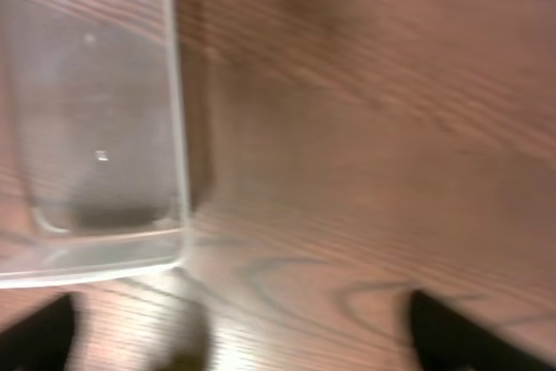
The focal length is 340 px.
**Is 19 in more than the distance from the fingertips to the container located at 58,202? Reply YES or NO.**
YES

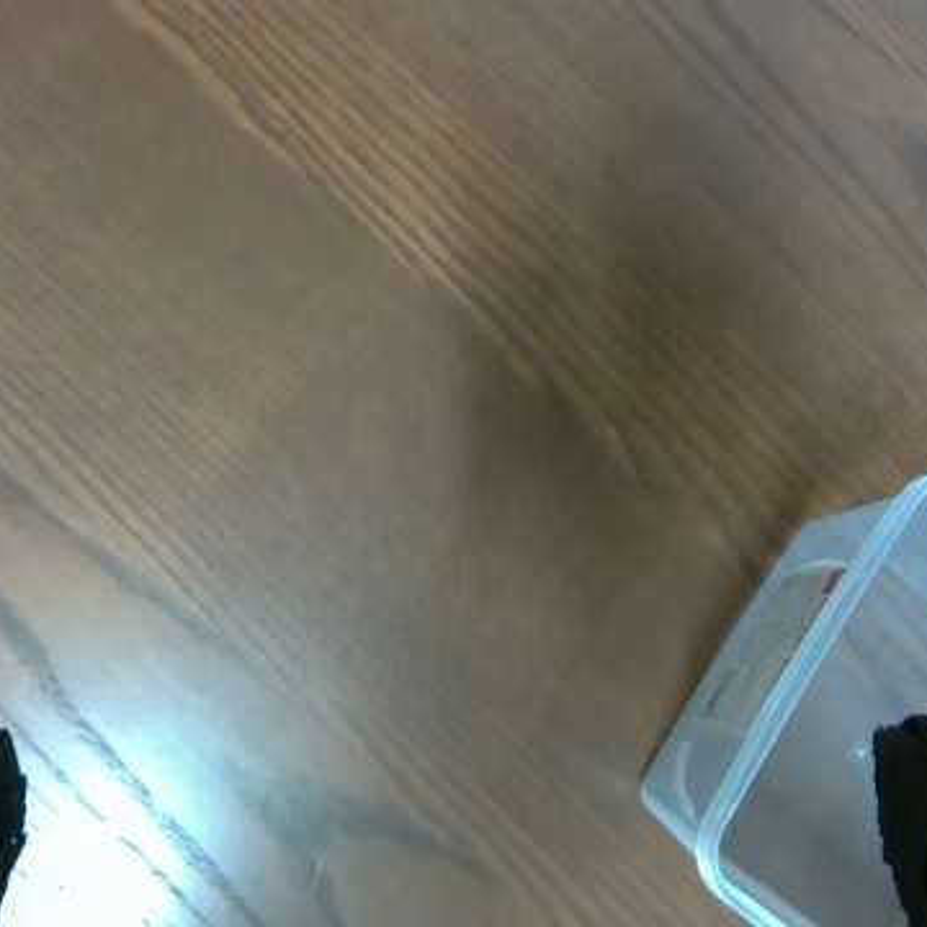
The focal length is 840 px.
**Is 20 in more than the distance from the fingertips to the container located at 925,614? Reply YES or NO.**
YES

